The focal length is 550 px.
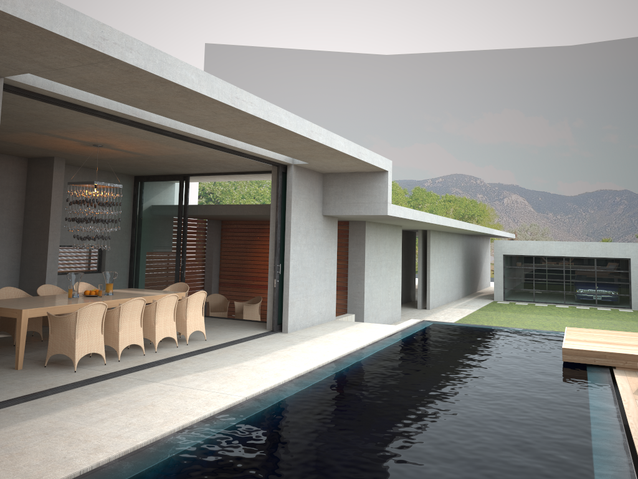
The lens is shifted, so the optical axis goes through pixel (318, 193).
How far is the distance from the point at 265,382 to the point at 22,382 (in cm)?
284

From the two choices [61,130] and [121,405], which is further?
[61,130]

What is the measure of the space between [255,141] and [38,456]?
522 cm

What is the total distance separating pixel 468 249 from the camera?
2804cm

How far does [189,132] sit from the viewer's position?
796 centimetres

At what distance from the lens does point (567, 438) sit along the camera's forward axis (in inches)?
200

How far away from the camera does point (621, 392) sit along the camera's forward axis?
676 cm

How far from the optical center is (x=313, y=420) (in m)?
5.44

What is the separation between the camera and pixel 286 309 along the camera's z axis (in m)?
10.6

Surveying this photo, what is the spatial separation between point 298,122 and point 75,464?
16.4 feet

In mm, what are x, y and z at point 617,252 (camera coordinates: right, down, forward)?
(12687, 2505, 23381)

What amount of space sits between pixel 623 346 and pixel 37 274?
1039cm

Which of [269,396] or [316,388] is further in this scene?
[316,388]

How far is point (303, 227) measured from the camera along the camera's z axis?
11232mm

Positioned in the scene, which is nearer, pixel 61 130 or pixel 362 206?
pixel 61 130

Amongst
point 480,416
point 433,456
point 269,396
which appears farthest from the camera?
point 269,396

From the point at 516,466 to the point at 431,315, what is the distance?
1461 centimetres

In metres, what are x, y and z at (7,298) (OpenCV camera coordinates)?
(-5.10, 1.72, 9.01)

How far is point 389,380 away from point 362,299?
7.23m

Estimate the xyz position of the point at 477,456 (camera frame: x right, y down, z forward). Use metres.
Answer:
(1.32, 2.19, 4.60)

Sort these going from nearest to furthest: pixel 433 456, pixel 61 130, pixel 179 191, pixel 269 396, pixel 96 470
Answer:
pixel 96 470 → pixel 433 456 → pixel 269 396 → pixel 61 130 → pixel 179 191

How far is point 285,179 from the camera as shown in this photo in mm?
11015

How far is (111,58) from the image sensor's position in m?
4.76
